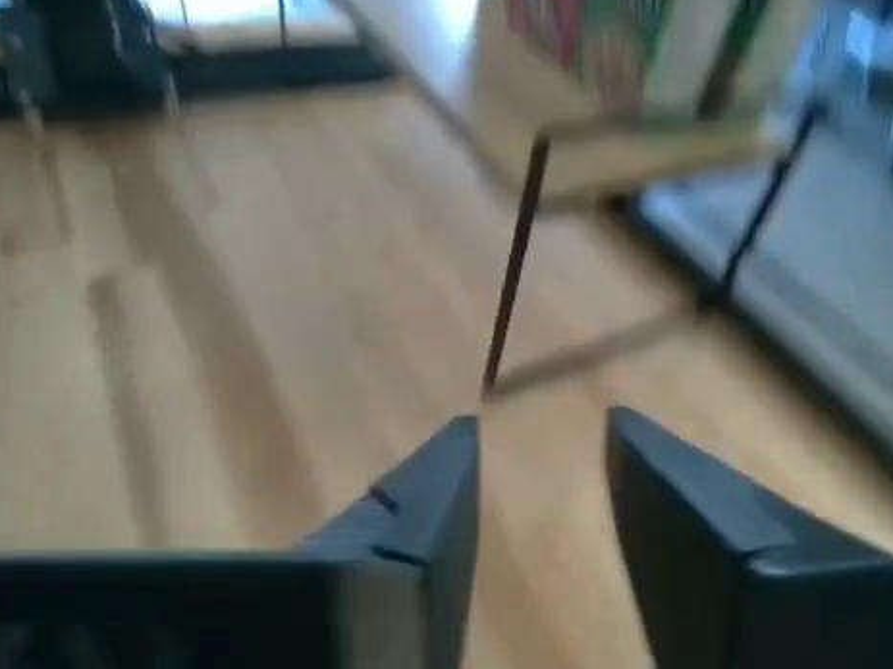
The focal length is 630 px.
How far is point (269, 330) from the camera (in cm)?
40.9
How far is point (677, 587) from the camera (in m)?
0.073
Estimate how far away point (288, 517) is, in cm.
32.3
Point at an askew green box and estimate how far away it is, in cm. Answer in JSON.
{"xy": [679, 43], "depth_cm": 31.5}
